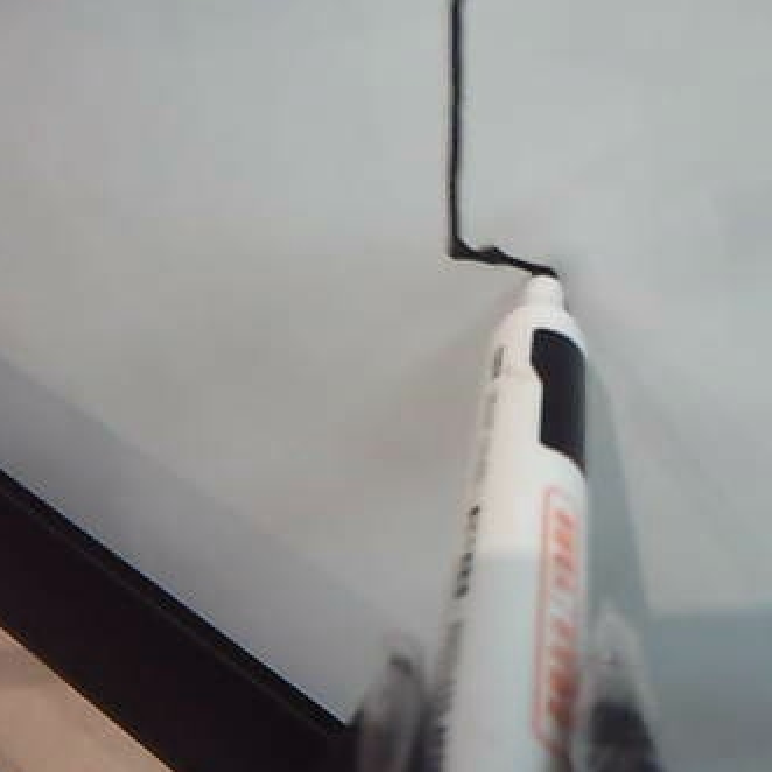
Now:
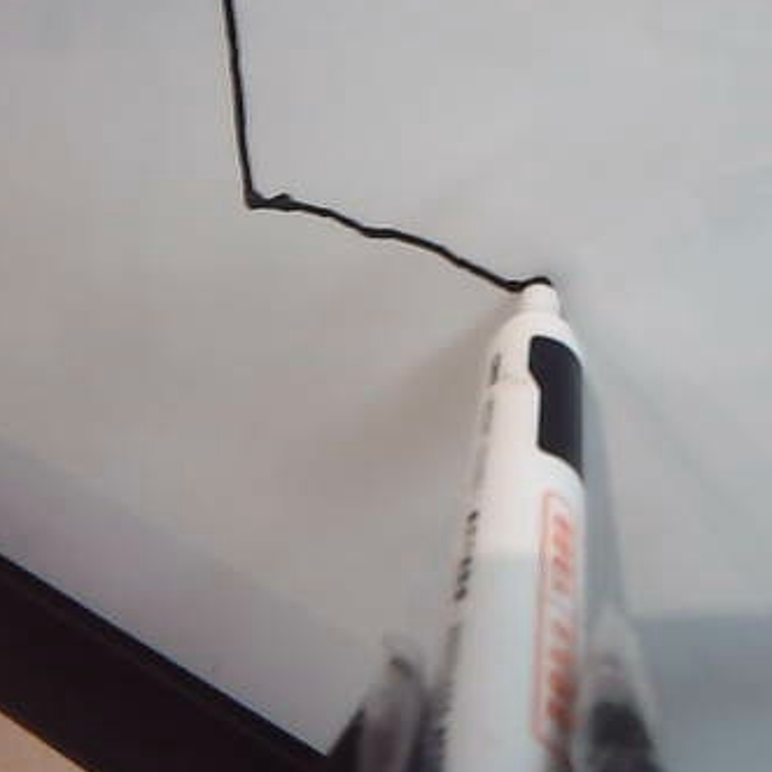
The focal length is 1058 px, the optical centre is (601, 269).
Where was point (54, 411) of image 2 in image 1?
[218, 443]
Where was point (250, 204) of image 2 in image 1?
[456, 255]
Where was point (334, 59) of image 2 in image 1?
[572, 110]
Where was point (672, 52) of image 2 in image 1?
out of view
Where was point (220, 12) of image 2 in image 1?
[445, 53]
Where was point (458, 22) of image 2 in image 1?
[728, 78]
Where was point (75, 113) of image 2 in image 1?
[272, 147]
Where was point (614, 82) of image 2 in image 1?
out of view
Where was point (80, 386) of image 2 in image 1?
[248, 421]
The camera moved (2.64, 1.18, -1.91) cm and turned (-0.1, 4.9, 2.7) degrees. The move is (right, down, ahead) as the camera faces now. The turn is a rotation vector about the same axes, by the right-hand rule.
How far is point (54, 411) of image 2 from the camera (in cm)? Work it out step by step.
Same point in image 1: (218, 443)
Lens distortion: small
With the camera's turn undone = (218, 443) rotated by (0.1, -4.9, -2.7) degrees = (121, 468)
Parallax in x = 121 - 54 = 67 px
Pixels from centre = 121 - 601 = -480 px
Depth = (focal length * move right - pixels from centre * move ahead) / parallax = (1058 * 2.64 - (-480) * (-1.91)) / 67 = (2793.12 - 916.8) / 67 = 1876.32 / 67 = 28.0 cm
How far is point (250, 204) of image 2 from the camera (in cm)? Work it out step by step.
Same point in image 1: (456, 255)
Lens distortion: small
With the camera's turn undone = (456, 255) rotated by (0.1, -4.9, -2.7) degrees = (362, 262)
Parallax in x = 362 - 250 = 112 px
Pixels from centre = 362 - 601 = -239 px
Depth = (focal length * move right - pixels from centre * move ahead) / parallax = (1058 * 2.64 - (-239) * (-1.91)) / 112 = (2793.12 - 456.49) / 112 = 2336.63 / 112 = 20.9 cm
